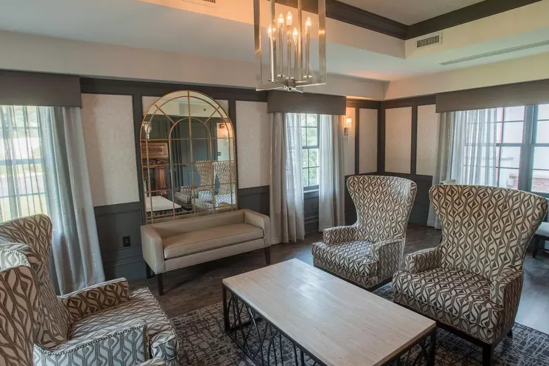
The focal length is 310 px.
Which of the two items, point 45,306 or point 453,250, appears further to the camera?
point 453,250

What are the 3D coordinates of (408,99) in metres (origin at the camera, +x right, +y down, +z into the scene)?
(2.37, -1.47, 5.50)

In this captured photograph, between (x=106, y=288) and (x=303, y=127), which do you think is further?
(x=303, y=127)

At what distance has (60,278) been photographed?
3.20 meters

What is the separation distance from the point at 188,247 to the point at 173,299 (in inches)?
20.7

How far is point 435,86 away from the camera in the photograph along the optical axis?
4.79 m

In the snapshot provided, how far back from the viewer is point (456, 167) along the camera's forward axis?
4.91 meters

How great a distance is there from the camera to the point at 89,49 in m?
3.00

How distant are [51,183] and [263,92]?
9.00ft

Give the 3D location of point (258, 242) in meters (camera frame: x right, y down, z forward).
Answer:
(-0.19, 0.72, 3.83)

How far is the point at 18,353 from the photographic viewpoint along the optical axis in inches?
41.0

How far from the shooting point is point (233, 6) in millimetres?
2410

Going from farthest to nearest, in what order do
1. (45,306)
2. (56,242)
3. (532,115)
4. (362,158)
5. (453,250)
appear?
1. (362,158)
2. (532,115)
3. (56,242)
4. (453,250)
5. (45,306)

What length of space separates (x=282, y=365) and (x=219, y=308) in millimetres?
997

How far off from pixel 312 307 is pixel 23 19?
292 centimetres

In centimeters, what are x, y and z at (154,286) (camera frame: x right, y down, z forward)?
(-131, 113, 347)

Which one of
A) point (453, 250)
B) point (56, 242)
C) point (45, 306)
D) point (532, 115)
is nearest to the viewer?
point (45, 306)

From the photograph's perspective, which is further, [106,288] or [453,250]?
[453,250]

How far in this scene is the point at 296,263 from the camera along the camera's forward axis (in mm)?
2748

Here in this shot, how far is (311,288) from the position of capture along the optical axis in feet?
7.42

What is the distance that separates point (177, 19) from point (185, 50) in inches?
38.4

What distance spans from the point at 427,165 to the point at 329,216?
1921 mm

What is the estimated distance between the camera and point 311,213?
17.3ft
